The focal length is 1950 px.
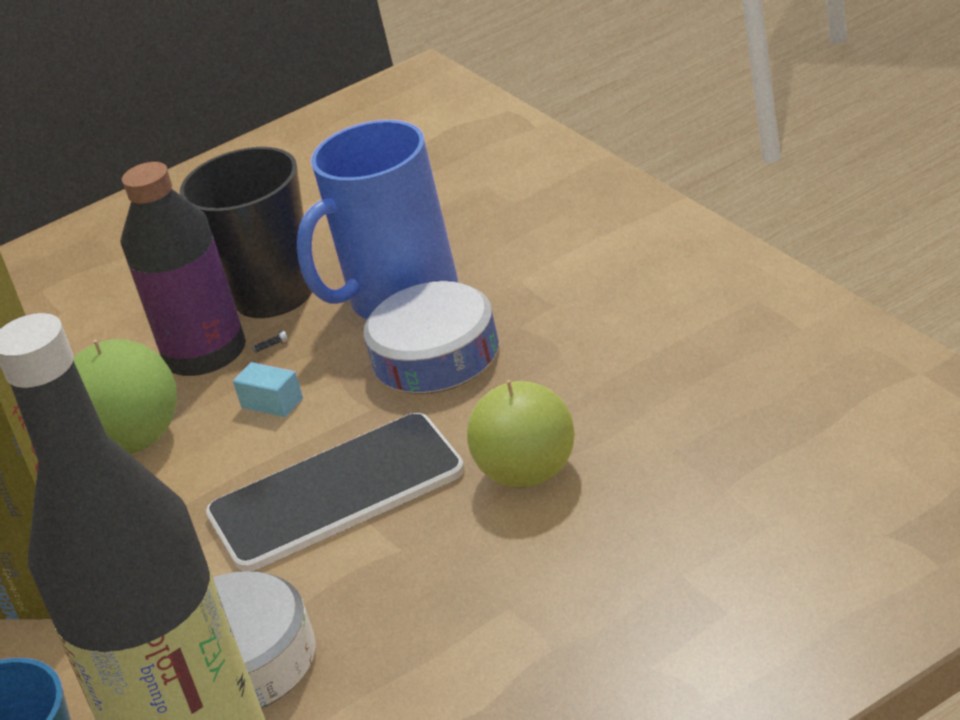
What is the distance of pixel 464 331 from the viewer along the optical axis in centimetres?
124.2

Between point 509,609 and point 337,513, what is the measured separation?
140mm

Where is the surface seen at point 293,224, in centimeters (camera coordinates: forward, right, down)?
(133.3, -12.8, -9.3)

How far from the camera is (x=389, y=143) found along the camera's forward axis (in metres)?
1.331

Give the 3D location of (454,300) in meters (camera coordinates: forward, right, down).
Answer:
(1.273, -0.017, -0.039)

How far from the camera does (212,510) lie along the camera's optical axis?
118.6 cm

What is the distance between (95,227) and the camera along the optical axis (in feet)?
4.989

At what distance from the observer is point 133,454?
4.147 feet

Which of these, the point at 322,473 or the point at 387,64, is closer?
the point at 322,473

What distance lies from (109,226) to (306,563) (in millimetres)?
476

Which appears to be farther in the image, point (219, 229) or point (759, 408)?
point (219, 229)

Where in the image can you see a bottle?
(178, 275)

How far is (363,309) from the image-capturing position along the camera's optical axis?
1.335m

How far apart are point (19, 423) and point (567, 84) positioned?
2338 mm

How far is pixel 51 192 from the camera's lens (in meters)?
1.658

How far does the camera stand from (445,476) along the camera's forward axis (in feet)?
3.842

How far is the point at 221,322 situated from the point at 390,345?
13.6 cm

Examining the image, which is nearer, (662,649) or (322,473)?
(662,649)

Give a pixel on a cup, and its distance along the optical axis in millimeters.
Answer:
(254, 226), 1312 millimeters
